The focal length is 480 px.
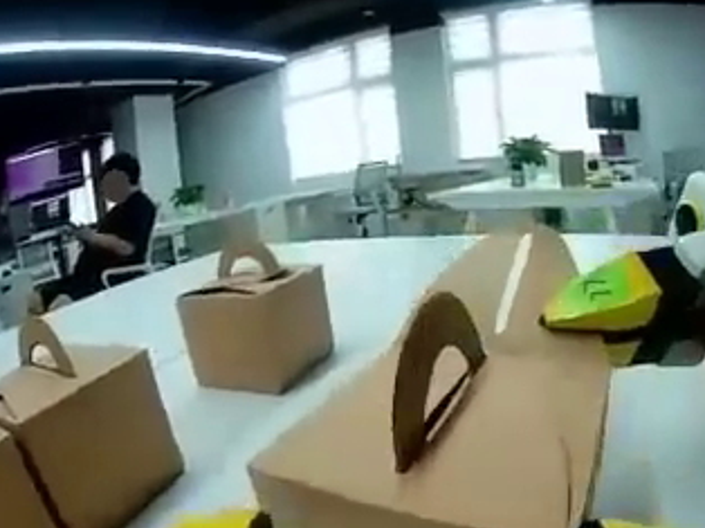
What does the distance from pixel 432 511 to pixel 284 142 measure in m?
5.928

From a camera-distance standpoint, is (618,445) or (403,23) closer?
(618,445)

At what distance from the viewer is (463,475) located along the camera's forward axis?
0.360 ft

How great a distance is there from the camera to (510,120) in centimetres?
447.6

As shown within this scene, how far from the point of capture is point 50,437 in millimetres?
186

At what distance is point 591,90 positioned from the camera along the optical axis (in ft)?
13.191

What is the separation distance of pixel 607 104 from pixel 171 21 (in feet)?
13.668

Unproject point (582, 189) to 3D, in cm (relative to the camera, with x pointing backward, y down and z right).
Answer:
(-204.0, -36.8, 107.3)

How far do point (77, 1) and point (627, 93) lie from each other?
15.964 ft

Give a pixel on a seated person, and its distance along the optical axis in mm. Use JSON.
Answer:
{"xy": [120, 228], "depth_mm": 2330}

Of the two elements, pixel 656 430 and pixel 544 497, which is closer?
pixel 544 497

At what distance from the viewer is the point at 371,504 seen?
105 millimetres

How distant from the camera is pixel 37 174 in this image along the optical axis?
258.3 centimetres

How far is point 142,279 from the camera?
101.6 centimetres

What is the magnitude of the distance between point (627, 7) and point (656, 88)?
34.95 inches

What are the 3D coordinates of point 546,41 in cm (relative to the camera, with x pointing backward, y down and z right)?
(-413.0, -229.3, 186.6)

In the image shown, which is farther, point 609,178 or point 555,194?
point 609,178

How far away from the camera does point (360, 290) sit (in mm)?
637
